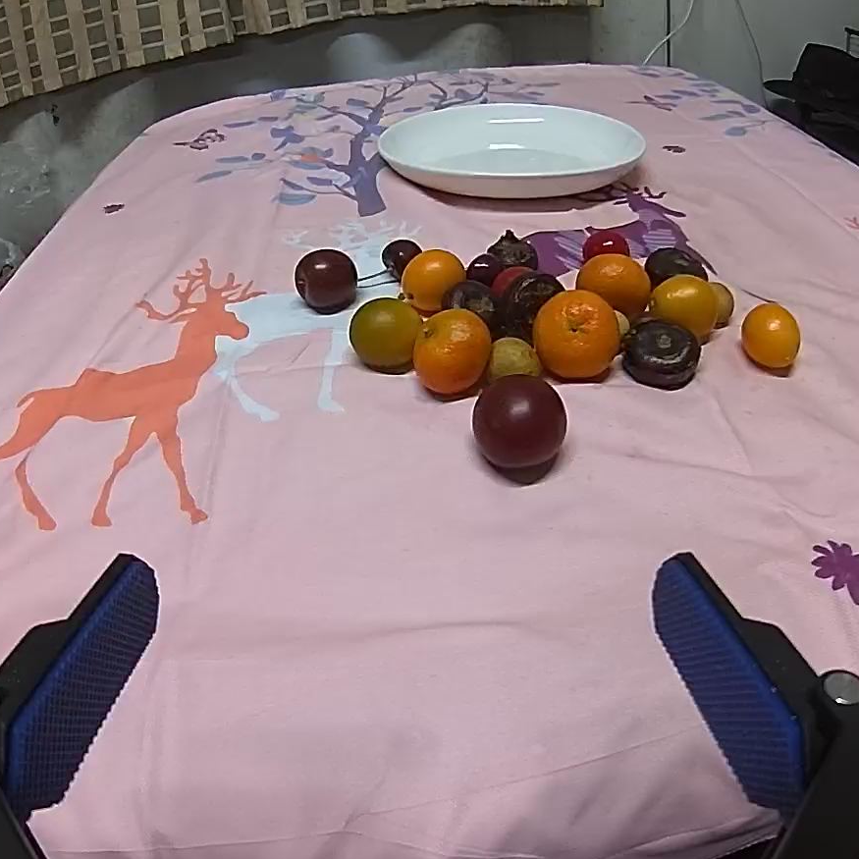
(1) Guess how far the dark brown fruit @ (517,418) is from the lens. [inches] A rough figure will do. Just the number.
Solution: 10
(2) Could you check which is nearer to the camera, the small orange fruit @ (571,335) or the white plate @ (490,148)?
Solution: small orange fruit
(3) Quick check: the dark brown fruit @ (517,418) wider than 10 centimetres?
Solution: no
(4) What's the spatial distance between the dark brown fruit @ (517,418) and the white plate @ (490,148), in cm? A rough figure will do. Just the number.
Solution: 44
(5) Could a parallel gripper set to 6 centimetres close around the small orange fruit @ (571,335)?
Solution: yes
